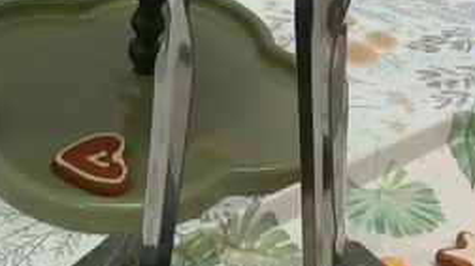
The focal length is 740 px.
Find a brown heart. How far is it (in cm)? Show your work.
Location: (95, 166)
Edge pixels: (53, 165), (127, 165)
Apparent size = 127 - 53 = 74 px
True size ≈ 4.2 cm
Distance from the camera = focal length × true size / apparent size = 740 × 4.2 / 74 = 42.0 cm
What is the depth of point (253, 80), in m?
0.547
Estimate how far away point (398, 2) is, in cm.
70.2
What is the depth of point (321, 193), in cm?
12.1
